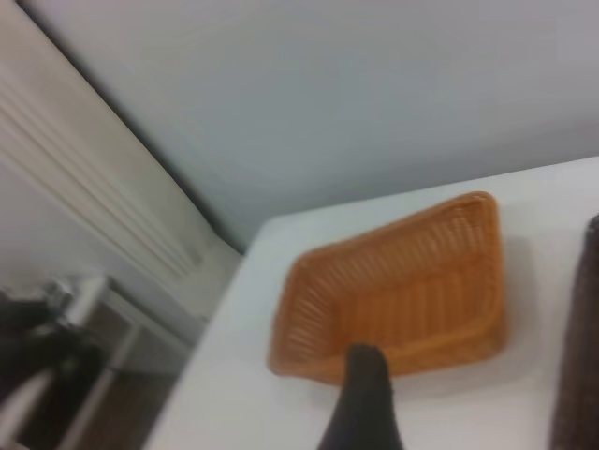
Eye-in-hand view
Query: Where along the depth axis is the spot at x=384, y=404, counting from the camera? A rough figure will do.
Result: 10 centimetres
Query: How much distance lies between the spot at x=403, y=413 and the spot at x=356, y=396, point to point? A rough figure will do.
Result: 51 centimetres
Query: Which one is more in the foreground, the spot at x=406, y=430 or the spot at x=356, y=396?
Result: the spot at x=356, y=396
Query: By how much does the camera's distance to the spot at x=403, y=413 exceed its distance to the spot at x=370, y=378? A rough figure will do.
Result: 47 centimetres
